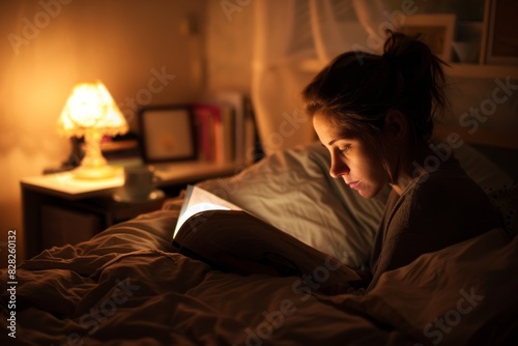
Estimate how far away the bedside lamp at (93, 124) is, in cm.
227.9
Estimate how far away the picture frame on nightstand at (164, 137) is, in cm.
274.6
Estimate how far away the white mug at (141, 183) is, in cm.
218.0
